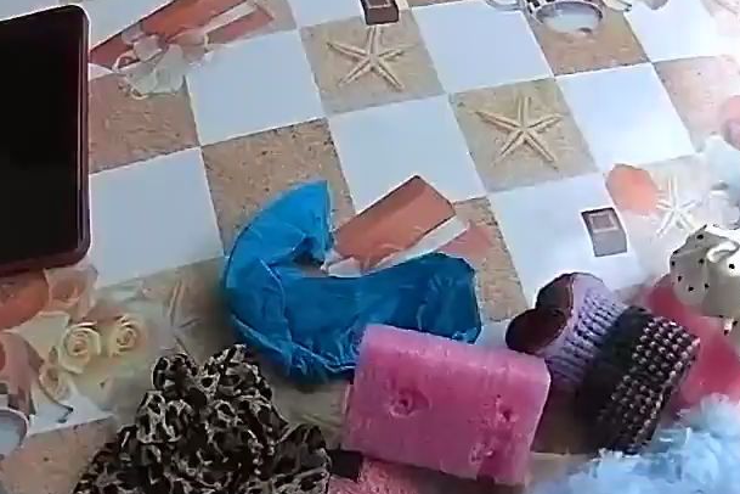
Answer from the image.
**Suppose the black phone was accidentally set down in the pink sponge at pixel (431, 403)'s spot. To return it, should it go left or right in this view?
A. left
B. right**
A. left

**Drawing a vertical line through the black phone, how many of the pink sponge and the black phone lie strictly to its left in the picture: none or one?
A. none
B. one**
A. none

